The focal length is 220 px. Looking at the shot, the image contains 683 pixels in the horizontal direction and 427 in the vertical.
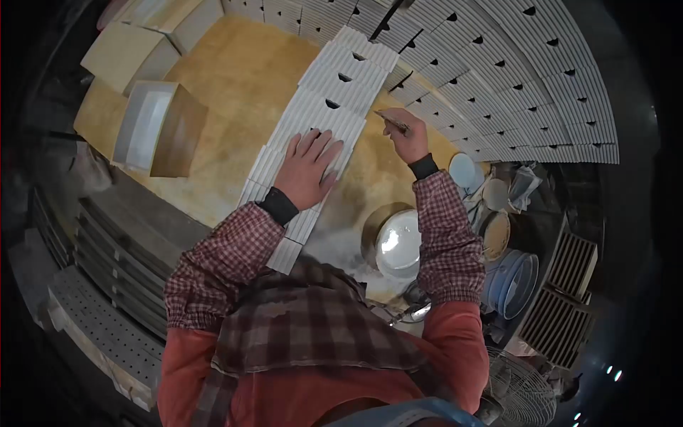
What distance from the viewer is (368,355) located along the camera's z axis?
0.631ft

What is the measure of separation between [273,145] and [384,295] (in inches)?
21.03

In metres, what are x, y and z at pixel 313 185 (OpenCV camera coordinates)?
(-0.031, -0.032, 0.339)

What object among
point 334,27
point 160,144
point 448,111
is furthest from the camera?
point 448,111

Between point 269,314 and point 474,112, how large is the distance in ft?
1.966

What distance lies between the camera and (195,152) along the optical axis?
0.487 meters

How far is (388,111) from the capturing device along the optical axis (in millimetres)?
333

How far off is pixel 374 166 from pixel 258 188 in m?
0.349

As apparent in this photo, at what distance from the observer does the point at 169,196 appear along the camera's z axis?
0.470 meters

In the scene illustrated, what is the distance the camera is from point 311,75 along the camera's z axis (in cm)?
34.8

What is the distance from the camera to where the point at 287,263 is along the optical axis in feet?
1.223

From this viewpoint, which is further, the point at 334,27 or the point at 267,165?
the point at 334,27

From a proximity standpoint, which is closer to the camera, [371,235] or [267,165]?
[267,165]

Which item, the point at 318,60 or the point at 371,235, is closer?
the point at 318,60

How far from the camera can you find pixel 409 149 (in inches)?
12.87

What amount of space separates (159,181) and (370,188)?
0.588 metres

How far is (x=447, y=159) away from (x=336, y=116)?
0.525m

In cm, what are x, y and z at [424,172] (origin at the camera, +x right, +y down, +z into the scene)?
(15.7, -5.8, 35.2)

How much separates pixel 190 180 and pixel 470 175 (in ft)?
2.809

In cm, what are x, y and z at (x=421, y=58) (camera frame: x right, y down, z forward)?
(19.9, -33.3, 38.2)

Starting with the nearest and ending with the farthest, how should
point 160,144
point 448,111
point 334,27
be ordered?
point 160,144, point 334,27, point 448,111

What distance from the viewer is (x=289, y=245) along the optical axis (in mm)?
371

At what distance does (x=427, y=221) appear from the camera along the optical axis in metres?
0.342
